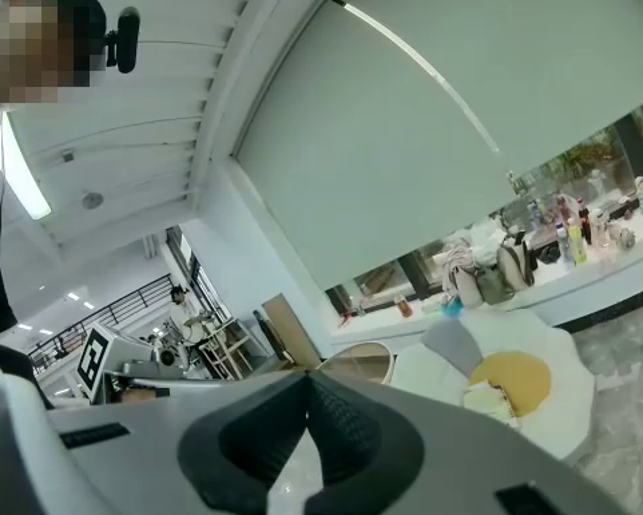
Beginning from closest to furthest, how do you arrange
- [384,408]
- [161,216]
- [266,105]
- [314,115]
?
[384,408]
[314,115]
[266,105]
[161,216]

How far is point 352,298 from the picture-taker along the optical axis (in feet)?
6.32

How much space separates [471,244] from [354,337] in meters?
1.22

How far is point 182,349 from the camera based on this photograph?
2.50 metres

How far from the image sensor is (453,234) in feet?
4.66

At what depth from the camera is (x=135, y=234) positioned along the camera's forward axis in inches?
82.25

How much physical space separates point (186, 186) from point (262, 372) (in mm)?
2819

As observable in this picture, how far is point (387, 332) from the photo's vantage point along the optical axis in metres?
1.47

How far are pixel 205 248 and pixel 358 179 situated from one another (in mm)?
2904

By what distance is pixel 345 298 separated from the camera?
2134mm

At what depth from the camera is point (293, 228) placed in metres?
1.96

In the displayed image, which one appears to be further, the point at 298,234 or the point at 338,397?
the point at 298,234

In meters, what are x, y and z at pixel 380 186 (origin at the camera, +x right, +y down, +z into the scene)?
(0.393, -0.475, 1.298)

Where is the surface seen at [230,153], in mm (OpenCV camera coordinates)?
(-1028, -1219, 2071)

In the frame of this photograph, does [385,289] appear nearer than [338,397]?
No

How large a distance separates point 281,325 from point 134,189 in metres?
2.50

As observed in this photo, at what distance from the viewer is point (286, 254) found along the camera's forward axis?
78.73 inches

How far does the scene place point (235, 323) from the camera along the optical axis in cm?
265.3

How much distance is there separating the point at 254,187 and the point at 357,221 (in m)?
1.25

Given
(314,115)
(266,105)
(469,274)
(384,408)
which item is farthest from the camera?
(266,105)

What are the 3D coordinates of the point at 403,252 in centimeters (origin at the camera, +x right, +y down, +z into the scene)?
(57.0, -4.2, 136.4)

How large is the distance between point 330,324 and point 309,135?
1726 millimetres

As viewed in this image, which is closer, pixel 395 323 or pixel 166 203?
pixel 395 323
